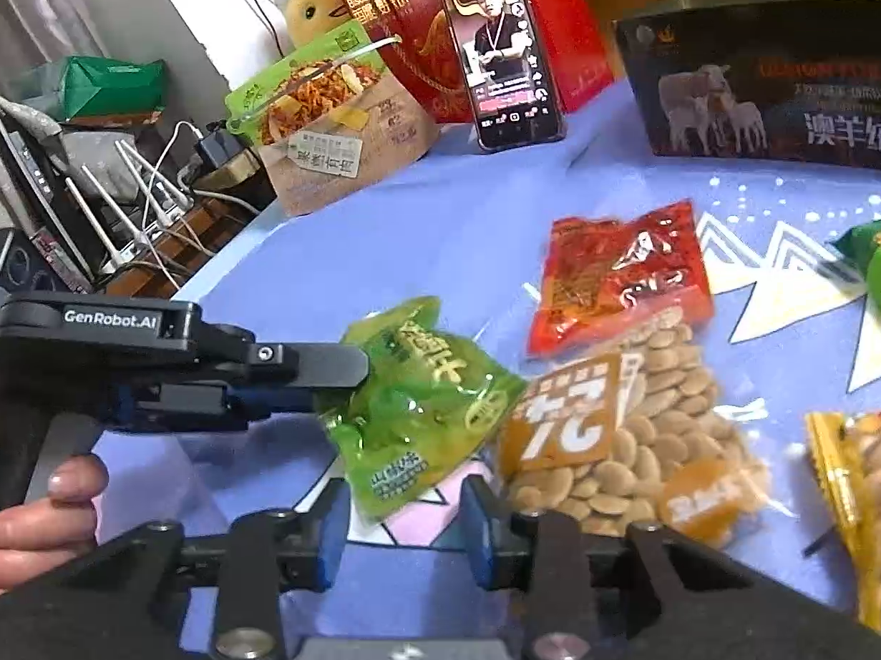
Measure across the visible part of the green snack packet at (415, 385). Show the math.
True size ≈ 6.3 cm
Edges: (343, 458), (463, 338)
Size in pixels = √((463 - 343)² + (458 - 338)²) = 170 px
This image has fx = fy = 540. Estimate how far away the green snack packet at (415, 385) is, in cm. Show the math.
Distance from the camera = focal length × true size / size in pixels = 540 × 6.3 / 170 = 20.0 cm
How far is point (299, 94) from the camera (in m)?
0.440
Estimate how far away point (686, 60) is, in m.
0.216
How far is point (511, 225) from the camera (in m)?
0.281
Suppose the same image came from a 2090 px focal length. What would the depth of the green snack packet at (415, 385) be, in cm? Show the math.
Distance from the camera = focal length × true size / size in pixels = 2090 × 6.3 / 170 = 77.5 cm
